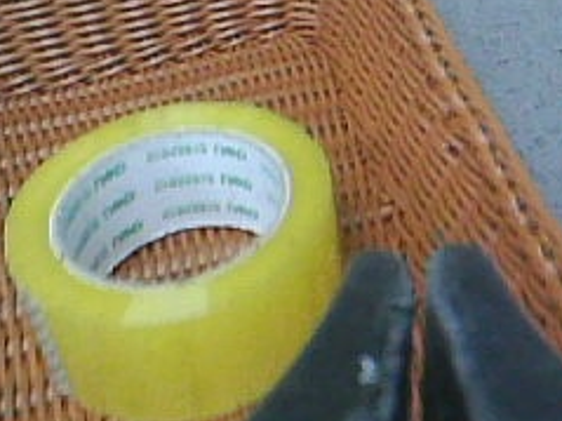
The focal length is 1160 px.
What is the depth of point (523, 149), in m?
0.50
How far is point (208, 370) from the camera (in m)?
0.36
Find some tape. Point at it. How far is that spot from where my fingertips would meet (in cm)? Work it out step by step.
Where the fingertips would meet: pixel (404, 388), depth ≈ 11.6 cm
Tape: pixel (184, 351), depth ≈ 35.6 cm
Ahead = object depth - fingertip depth = 35.6 - 11.6 = 24.0 cm
Right of the fingertips ≈ -6.8 cm
Down from the fingertips ≈ 5.7 cm
Straight-line distance = sqrt(ahead^2 + right^2 + down^2) = sqrt(24.0^2 + (-6.8)^2 + 5.7^2) = 25.6 cm
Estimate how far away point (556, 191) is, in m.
0.48
